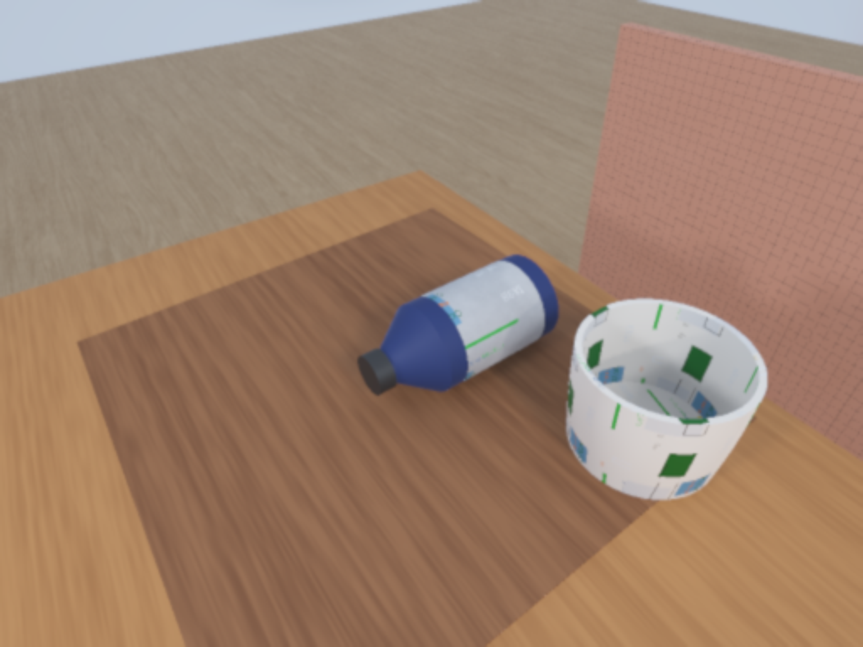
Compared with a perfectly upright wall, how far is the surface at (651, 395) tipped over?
88°
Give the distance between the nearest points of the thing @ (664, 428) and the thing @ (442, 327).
0.044 m
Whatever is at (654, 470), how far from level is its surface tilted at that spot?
86°
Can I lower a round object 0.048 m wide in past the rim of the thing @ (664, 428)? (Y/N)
Y
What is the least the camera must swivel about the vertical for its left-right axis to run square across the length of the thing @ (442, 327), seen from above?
55°
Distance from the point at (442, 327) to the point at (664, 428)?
0.149 m
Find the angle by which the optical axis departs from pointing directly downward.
50°
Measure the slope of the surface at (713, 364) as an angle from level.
87°
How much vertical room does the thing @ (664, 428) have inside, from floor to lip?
0.070 m
